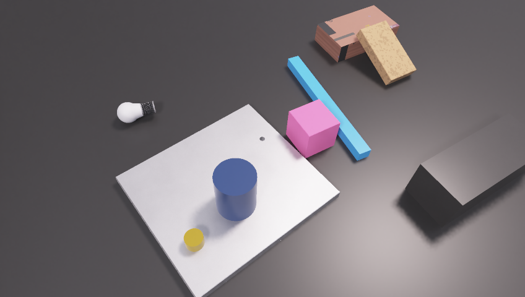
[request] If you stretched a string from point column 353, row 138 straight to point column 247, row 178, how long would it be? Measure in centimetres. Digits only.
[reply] 14.2
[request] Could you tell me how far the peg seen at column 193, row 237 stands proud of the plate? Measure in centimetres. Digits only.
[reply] 1.1
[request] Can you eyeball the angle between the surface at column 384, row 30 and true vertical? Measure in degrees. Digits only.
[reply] 68
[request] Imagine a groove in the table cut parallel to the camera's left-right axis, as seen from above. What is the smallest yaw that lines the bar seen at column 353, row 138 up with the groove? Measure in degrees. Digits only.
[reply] 65
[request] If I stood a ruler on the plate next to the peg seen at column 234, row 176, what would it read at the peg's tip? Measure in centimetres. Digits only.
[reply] 4.5
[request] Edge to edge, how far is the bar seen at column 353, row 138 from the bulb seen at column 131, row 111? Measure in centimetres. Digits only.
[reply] 17.2
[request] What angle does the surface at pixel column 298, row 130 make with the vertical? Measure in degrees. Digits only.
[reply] 0
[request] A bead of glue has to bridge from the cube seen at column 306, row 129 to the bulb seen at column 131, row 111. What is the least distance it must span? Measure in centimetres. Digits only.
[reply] 14.4
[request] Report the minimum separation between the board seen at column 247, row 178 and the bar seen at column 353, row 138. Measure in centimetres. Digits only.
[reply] 4.7
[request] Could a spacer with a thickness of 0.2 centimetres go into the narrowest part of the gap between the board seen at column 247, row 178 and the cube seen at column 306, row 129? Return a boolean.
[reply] true
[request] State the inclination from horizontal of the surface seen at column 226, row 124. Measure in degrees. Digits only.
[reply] 0
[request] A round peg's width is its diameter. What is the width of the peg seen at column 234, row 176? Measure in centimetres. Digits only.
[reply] 3.7
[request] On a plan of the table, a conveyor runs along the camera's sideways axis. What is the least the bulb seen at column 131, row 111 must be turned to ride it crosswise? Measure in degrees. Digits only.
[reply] 69
